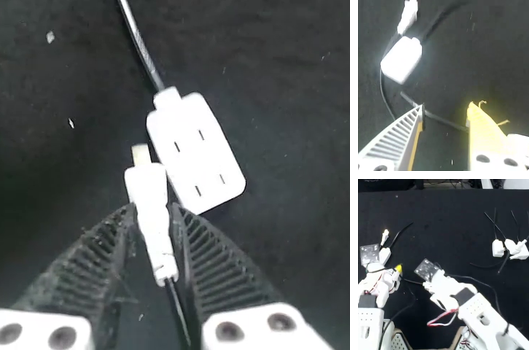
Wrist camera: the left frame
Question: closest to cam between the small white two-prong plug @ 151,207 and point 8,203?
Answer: the small white two-prong plug @ 151,207

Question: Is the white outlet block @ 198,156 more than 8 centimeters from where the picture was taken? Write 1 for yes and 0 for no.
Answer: 1

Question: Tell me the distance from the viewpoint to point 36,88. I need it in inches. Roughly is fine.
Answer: 6 inches

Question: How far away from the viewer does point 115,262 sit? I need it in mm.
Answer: 96 millimeters

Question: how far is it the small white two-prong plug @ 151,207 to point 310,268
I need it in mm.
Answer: 98 millimeters

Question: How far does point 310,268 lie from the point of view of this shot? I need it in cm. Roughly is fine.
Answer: 17 centimeters

